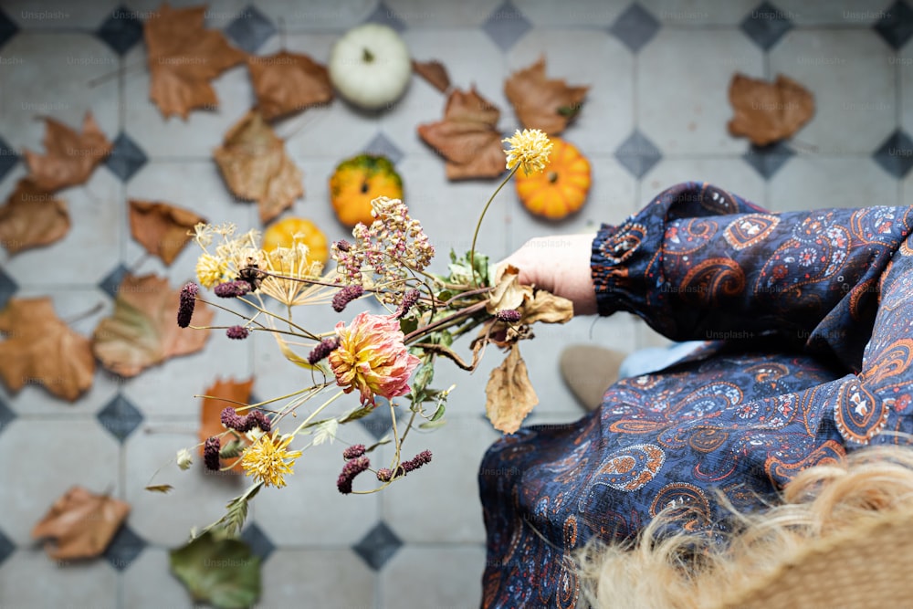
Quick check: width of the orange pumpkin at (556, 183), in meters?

0.11 m

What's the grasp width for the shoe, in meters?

0.08 m

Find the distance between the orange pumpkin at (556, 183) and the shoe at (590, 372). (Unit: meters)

0.27 m

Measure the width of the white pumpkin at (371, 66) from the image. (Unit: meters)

0.12 m

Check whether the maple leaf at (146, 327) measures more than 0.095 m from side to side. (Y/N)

Y

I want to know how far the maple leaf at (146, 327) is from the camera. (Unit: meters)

1.23 m

